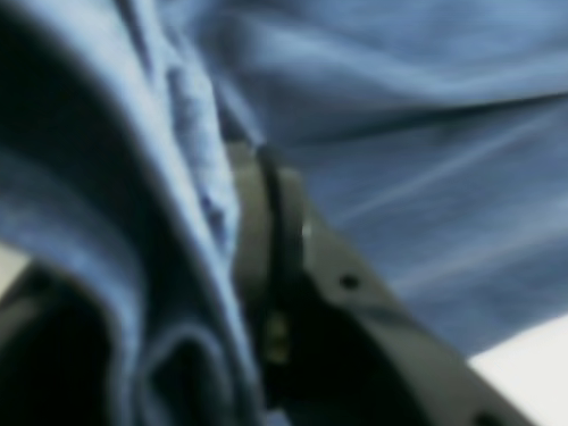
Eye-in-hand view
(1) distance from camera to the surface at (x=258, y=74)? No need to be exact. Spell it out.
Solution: six inches
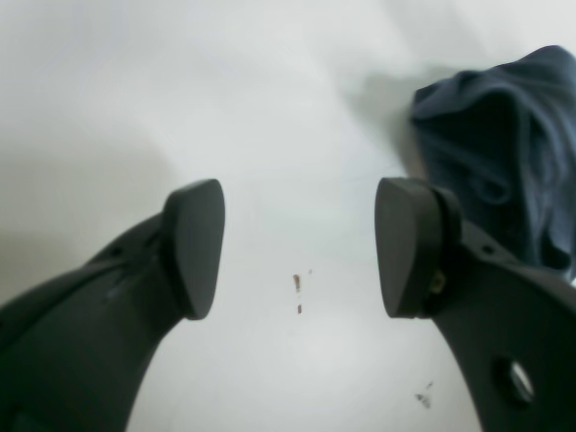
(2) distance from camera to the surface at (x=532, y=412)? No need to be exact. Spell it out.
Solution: two inches
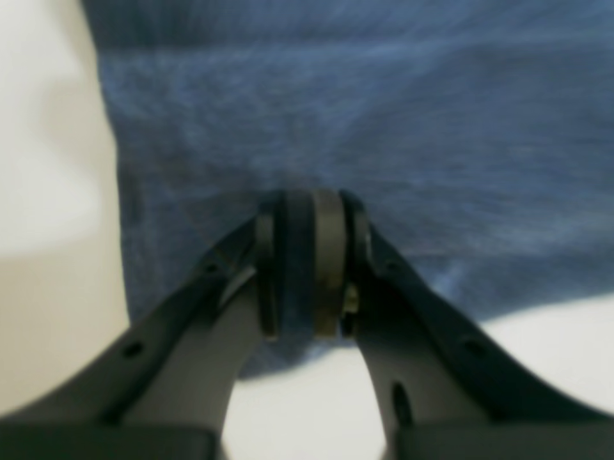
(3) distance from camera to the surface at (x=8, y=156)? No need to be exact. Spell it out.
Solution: five inches
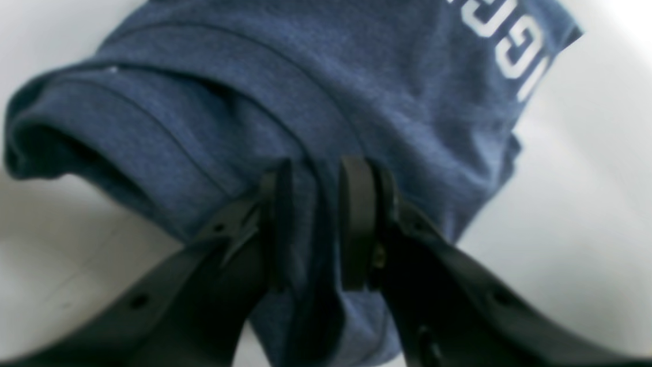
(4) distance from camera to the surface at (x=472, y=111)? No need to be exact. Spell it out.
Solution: six inches
